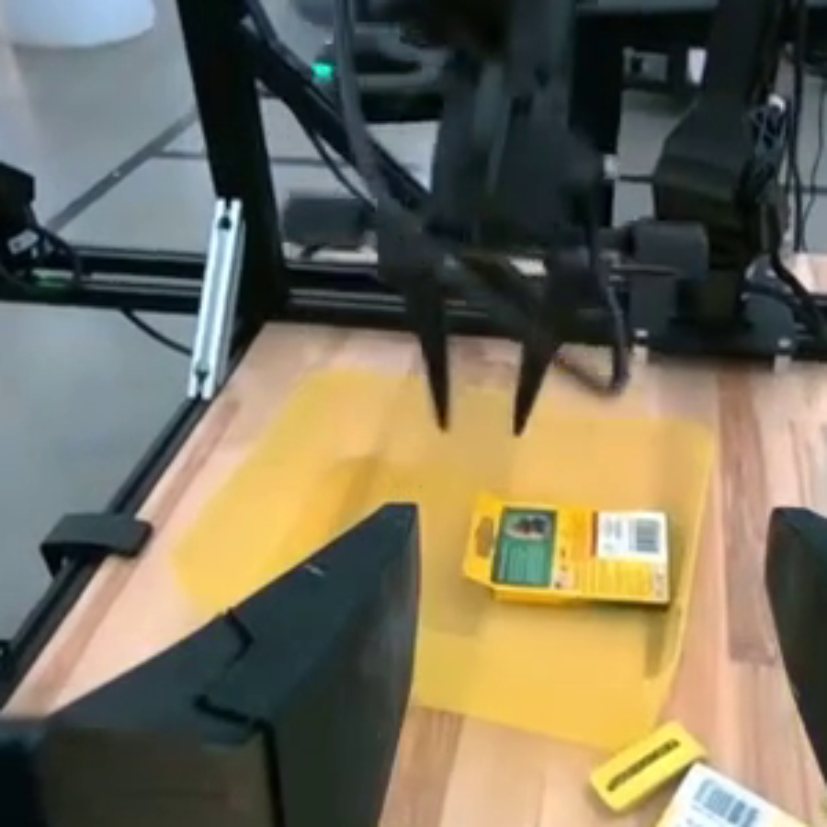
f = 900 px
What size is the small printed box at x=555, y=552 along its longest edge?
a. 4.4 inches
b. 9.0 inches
a

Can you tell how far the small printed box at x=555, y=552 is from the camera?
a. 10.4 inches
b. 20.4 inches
b

